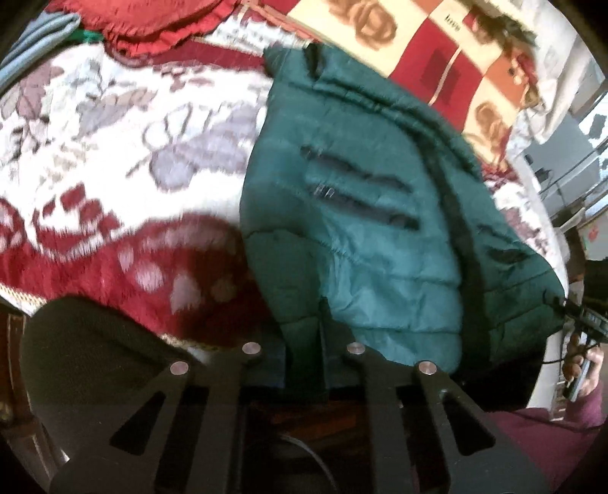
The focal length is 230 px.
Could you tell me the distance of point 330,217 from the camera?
16.7 centimetres

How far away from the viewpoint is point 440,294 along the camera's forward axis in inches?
6.93

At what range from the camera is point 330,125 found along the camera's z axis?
217 millimetres

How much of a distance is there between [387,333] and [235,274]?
11.4cm

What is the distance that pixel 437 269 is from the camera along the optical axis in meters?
0.181

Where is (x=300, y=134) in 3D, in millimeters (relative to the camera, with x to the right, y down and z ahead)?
(0, -104, 194)

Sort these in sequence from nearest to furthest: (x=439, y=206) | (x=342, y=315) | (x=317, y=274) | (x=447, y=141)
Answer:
(x=317, y=274) → (x=342, y=315) → (x=439, y=206) → (x=447, y=141)

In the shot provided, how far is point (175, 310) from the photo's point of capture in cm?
14.4

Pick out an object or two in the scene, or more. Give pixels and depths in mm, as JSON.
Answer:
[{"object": "green puffer jacket", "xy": [365, 213], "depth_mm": 181}, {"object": "bed", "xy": [114, 152], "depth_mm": 159}]

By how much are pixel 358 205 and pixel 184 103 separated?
231 mm

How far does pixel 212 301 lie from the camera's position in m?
0.150

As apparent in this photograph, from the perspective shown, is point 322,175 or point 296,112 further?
point 296,112

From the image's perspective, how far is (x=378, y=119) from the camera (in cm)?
27.1

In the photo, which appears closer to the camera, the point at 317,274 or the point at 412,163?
the point at 317,274

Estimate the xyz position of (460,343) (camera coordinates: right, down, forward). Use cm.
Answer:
(14.8, 8.8, 16.8)

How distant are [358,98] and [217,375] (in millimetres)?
332

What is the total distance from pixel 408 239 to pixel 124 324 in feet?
0.754

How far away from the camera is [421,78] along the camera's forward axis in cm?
41.4
